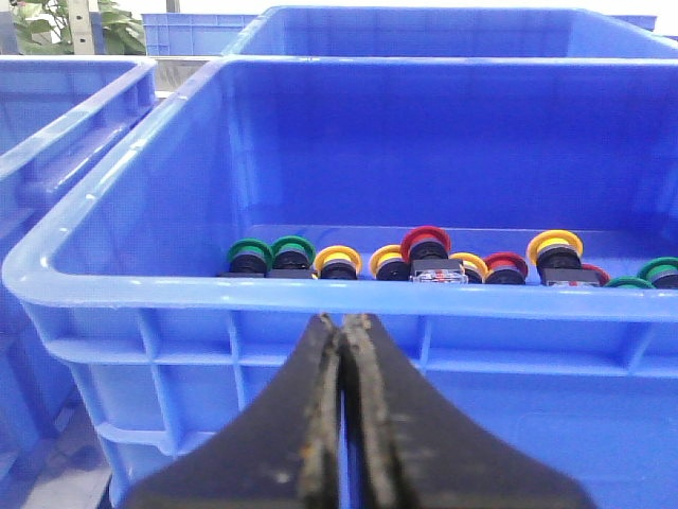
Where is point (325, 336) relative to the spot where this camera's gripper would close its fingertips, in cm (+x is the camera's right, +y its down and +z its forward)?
(-0.2, -1.3, -1.7)

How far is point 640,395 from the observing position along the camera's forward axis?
0.613 ft

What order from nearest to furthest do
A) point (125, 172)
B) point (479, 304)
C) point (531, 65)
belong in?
point (479, 304) < point (125, 172) < point (531, 65)

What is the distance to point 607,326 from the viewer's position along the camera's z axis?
17.0cm

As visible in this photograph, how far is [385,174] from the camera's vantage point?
47.4 centimetres

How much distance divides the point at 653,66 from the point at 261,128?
31.7 cm

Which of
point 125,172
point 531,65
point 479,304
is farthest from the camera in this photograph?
point 531,65

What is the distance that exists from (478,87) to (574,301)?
30.0 centimetres

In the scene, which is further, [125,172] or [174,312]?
[125,172]

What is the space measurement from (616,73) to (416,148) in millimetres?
165

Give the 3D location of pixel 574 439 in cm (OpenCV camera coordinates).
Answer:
(9.0, 7.9, 20.3)

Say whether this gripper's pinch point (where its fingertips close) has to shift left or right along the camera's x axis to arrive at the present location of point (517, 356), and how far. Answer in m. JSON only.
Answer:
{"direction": "right", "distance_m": 0.061}

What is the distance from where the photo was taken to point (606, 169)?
46.6 centimetres

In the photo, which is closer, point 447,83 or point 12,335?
point 12,335

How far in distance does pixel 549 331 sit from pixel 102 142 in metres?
0.280

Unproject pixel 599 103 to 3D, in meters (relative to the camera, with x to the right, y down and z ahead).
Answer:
(0.213, -0.106, 0.432)

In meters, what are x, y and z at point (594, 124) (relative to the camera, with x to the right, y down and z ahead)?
(0.215, -0.091, 0.443)

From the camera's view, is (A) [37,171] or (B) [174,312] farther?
(A) [37,171]

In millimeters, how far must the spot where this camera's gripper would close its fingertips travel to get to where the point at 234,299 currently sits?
59

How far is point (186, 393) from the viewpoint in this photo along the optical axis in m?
0.195

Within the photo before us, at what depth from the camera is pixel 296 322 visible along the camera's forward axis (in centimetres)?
17.2

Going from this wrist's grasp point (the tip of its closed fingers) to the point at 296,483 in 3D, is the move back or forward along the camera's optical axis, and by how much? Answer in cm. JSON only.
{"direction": "back", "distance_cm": 6.1}

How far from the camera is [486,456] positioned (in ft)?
0.202

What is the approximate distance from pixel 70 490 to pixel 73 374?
0.111 m

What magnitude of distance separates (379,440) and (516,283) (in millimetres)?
352

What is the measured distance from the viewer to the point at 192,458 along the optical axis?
0.203ft

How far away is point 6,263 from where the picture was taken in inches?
7.04
